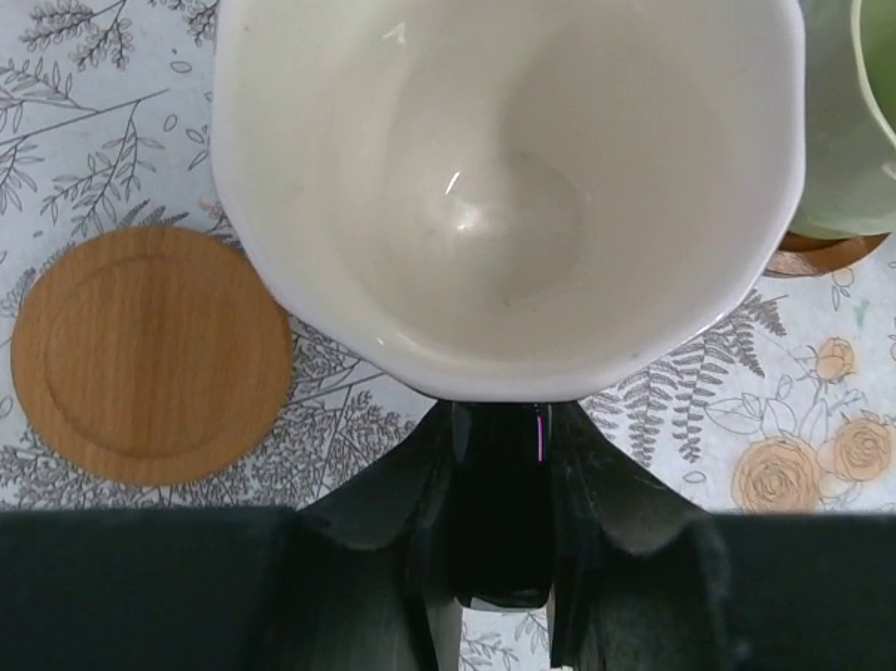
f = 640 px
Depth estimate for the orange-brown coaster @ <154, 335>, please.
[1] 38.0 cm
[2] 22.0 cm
2
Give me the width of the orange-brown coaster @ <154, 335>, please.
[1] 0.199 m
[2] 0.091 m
2
